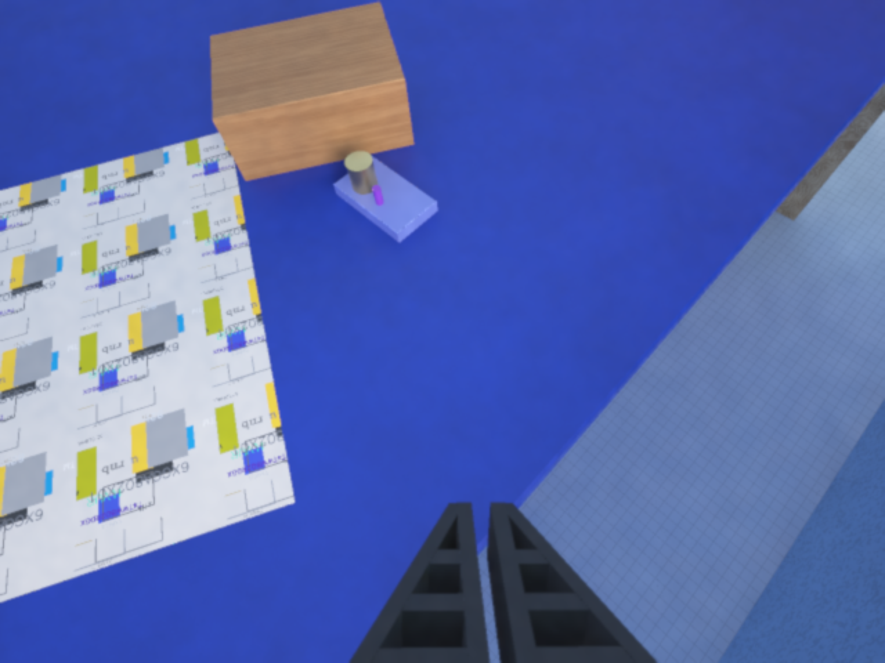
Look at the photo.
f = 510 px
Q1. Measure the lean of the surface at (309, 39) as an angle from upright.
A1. 90 degrees

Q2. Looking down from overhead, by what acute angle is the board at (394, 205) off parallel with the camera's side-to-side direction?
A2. 44 degrees

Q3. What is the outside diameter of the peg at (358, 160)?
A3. 0.7 in

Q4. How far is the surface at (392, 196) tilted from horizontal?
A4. 0 degrees

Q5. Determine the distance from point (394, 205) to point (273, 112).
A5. 3.8 in

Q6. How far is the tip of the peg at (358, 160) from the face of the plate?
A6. 0.8 in

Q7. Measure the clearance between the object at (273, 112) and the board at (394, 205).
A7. 0.5 in

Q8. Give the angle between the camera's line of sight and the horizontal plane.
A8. 62 degrees

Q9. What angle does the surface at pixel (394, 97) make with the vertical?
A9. 0 degrees

